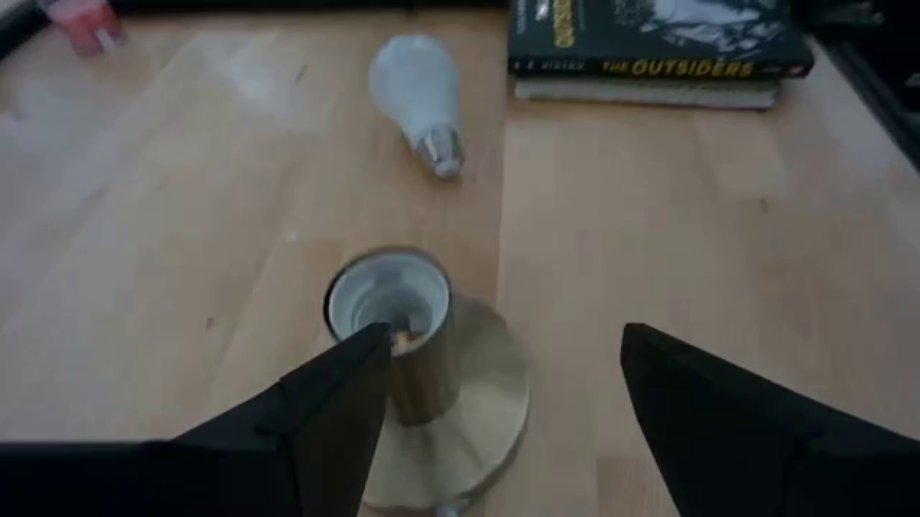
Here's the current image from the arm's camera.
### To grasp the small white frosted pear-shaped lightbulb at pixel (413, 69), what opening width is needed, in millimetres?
Approximately 49 mm

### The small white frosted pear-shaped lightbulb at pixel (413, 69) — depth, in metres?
Approximately 0.292 m

